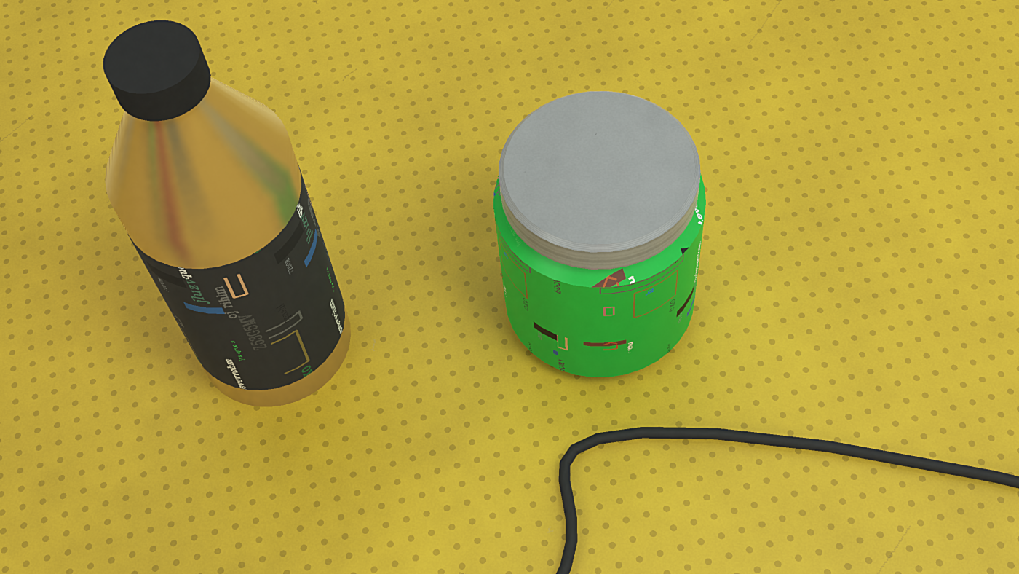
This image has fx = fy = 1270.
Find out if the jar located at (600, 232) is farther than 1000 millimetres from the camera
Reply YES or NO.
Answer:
NO
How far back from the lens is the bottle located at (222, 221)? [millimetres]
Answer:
418 millimetres
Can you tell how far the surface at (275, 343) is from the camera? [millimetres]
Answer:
484 millimetres
